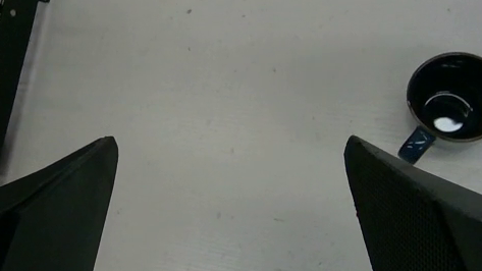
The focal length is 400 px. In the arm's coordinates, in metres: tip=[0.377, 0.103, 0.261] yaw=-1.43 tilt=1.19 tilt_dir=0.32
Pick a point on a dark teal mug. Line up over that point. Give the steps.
Dark teal mug: at (459, 97)
Going straight down, the gripper lands at: (338, 174)
Error right in the image ≈ 0.106 m
Error up in the image ≈ 0.061 m
Image right, in the arm's axes = (cos(yaw), sin(yaw)) = (cos(-1.43), sin(-1.43)) = (0.140, -0.990)
Image up, in the arm's axes = (-sin(yaw), cos(yaw)) = (0.990, 0.140)
Move = error right · image right + error up · image up = 0.106 · (0.140, -0.990) + 0.061 · (0.990, 0.140) = (0.075, -0.096) m
Target = tip + move = (0.377, 0.103) + (0.075, -0.096) = (0.452, 0.007) m
Length of the move = √(0.075² + (-0.096)²) = 0.122 m
Lined up already (within 0.02 m)? 0.122 ≥ 0.02, so no
